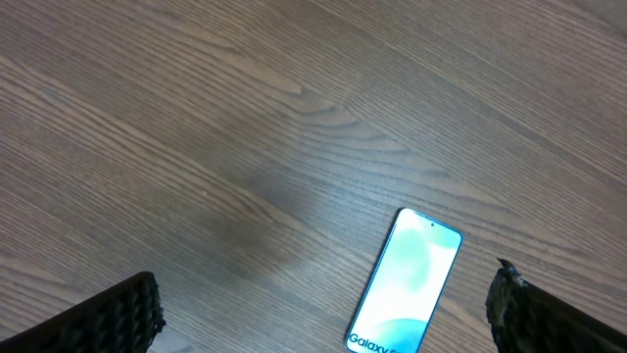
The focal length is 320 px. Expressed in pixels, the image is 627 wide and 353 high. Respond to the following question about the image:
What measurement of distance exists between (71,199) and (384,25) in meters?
0.37

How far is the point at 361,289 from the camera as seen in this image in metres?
0.33

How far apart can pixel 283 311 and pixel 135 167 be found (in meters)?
0.21

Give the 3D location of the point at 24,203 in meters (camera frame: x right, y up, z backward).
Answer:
(-0.283, -0.026, -0.307)

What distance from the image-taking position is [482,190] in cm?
35.2

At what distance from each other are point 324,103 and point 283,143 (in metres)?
0.06

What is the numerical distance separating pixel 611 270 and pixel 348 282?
30.9cm

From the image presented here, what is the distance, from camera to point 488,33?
362 millimetres

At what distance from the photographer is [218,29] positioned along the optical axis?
0.33 meters

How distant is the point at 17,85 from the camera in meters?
0.31

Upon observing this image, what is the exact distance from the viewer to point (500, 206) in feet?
1.16

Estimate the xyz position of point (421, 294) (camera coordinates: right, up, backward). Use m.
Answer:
(0.113, -0.124, -0.334)

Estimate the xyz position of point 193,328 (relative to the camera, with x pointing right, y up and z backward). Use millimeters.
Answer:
(-121, -152, -316)

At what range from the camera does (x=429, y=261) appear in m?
0.34

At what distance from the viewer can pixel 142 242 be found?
0.32 meters

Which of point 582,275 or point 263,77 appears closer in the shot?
point 263,77

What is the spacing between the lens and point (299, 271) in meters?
0.33

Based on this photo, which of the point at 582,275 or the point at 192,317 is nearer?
the point at 192,317

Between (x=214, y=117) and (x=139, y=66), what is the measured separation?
91 mm

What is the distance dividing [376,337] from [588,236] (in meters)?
0.27
